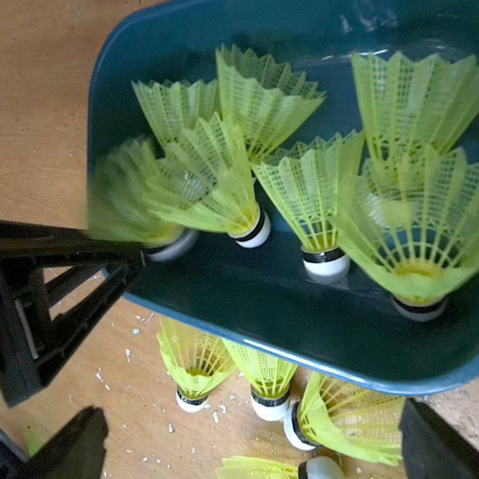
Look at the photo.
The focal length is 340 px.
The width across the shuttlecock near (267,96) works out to 2.2 inches.
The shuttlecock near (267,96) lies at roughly 6.8 inches from the camera.
